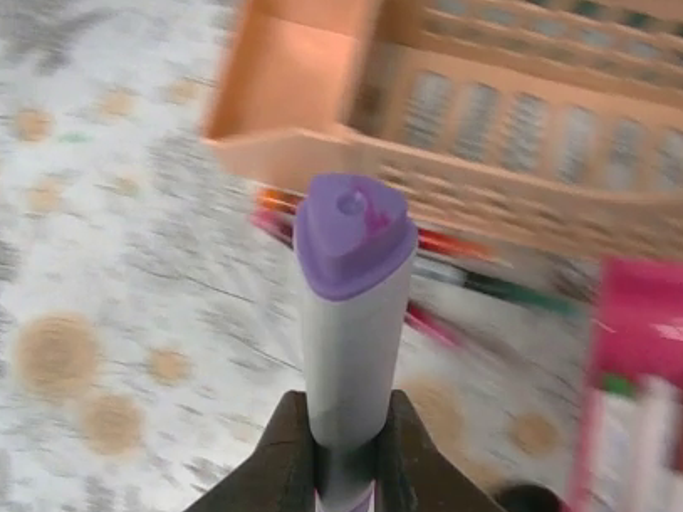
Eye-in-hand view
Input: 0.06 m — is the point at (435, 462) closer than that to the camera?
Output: No.
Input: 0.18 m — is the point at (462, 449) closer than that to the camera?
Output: No.
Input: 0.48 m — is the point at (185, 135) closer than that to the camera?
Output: Yes.
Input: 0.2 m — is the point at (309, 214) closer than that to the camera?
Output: Yes.
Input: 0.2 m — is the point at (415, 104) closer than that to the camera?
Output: No.
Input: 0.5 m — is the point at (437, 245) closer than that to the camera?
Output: Yes.
